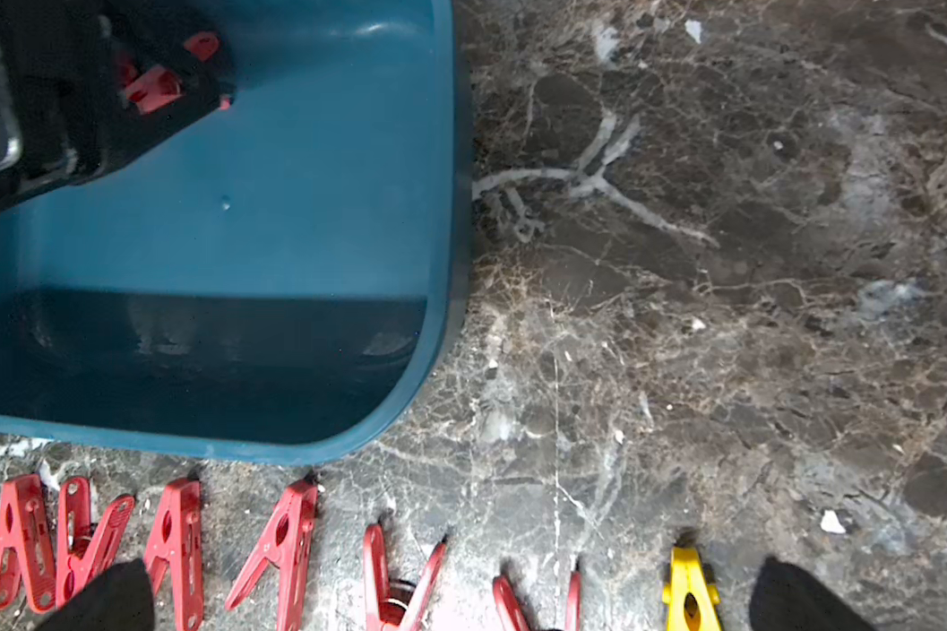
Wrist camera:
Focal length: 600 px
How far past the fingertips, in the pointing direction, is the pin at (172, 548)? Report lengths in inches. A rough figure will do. about 4 inches
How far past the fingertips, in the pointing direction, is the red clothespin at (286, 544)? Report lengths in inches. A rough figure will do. about 4 inches
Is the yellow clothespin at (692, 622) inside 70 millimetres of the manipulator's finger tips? no
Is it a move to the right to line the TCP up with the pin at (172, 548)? no
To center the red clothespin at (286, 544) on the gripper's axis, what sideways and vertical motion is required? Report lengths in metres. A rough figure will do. left by 0.06 metres and down by 0.11 metres
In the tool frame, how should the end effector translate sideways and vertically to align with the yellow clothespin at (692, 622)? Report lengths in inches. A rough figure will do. right by 3 inches and down by 4 inches
